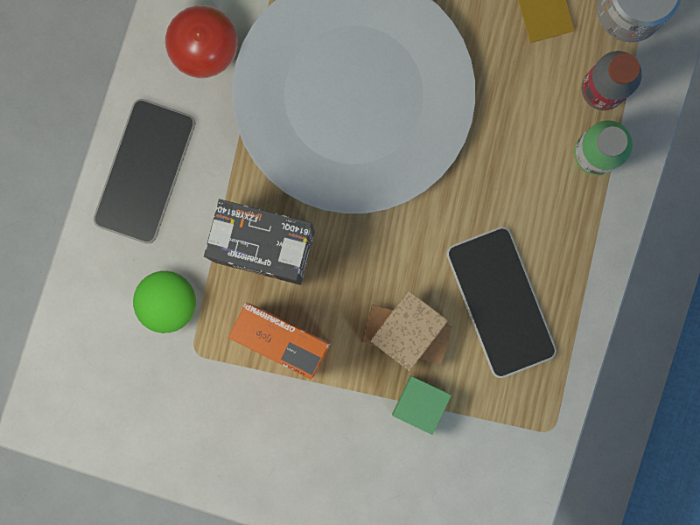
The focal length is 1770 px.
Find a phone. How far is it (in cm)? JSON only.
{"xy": [501, 302], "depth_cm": 191.4}
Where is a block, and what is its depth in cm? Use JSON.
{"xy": [421, 405], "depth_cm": 187.1}
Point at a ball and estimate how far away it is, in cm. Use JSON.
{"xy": [164, 302], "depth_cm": 185.6}
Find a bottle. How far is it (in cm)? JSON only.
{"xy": [603, 148], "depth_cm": 181.5}
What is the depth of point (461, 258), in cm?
191.6
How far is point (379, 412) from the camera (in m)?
1.92
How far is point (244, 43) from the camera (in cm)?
191.0
